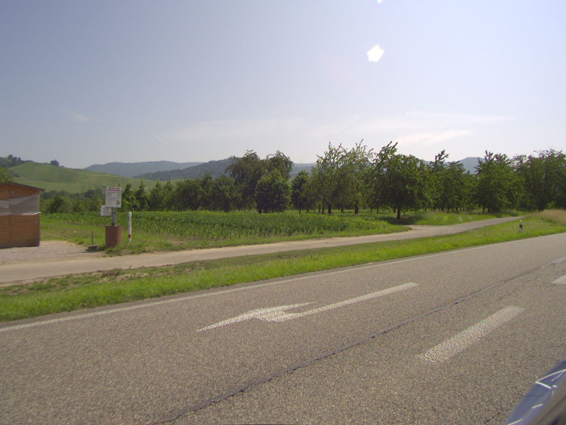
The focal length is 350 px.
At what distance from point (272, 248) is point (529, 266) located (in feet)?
30.4

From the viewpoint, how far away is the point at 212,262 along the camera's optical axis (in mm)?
10879

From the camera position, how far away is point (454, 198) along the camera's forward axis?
52.9 meters

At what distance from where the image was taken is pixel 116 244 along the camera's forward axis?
44.6 feet

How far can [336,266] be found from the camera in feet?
29.3

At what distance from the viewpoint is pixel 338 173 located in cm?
4226

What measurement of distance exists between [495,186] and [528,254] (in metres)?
43.0

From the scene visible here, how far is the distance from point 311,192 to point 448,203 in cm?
3130

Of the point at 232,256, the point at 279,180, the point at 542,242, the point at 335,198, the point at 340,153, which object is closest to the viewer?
the point at 232,256

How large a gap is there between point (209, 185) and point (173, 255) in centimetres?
4176

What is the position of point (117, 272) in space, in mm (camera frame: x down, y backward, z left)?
(1510, -8957, 4319)

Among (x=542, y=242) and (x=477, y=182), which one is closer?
(x=542, y=242)

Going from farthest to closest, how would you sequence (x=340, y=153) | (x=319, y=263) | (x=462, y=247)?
(x=340, y=153), (x=462, y=247), (x=319, y=263)

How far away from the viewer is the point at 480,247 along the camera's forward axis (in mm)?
13969

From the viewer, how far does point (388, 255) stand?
10973mm

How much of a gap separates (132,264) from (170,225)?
1233cm

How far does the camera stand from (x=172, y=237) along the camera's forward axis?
668 inches

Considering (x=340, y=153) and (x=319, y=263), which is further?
(x=340, y=153)

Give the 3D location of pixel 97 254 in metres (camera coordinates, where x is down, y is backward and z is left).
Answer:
(1.50, -12.68, 6.86)

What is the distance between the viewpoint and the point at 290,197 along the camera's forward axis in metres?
55.8

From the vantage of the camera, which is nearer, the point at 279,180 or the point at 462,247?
the point at 462,247

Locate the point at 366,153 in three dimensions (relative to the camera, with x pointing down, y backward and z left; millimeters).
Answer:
(-7809, -49233, -11515)

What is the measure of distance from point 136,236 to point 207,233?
362 cm
